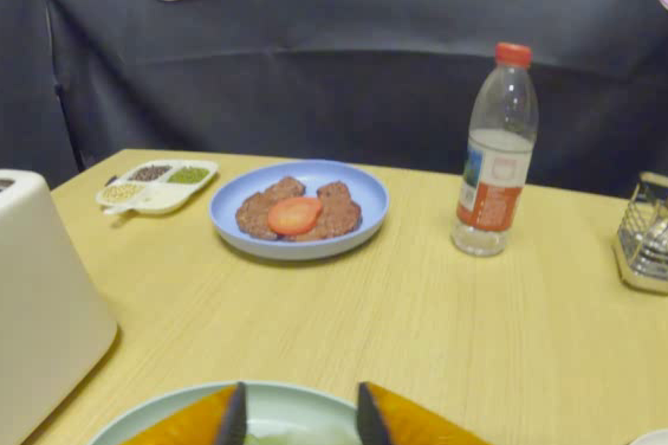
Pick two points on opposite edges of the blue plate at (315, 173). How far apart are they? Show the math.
Real size ≈ 21.0 cm
Edges: (209, 210), (387, 210)
Size in pixels = 387 - 209 = 178 px
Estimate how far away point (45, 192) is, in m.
0.196
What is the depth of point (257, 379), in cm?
25.5
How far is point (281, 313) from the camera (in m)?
0.318
